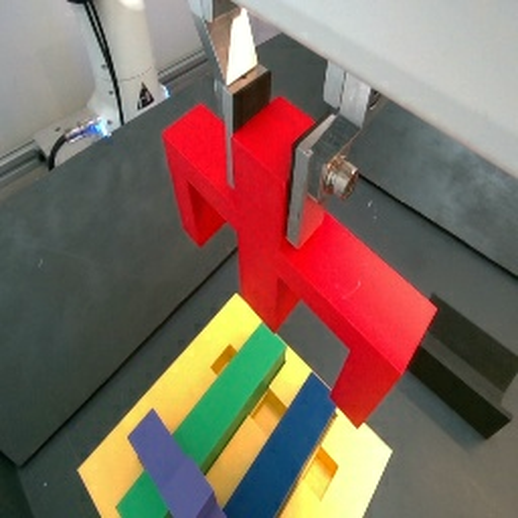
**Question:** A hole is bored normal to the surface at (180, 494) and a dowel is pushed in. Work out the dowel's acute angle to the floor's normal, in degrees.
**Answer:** 1

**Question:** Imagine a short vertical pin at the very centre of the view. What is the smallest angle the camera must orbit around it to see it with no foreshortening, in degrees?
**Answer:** 49

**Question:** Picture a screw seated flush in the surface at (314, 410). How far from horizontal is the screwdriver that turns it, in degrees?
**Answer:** 89

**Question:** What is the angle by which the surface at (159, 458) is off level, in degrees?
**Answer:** 2

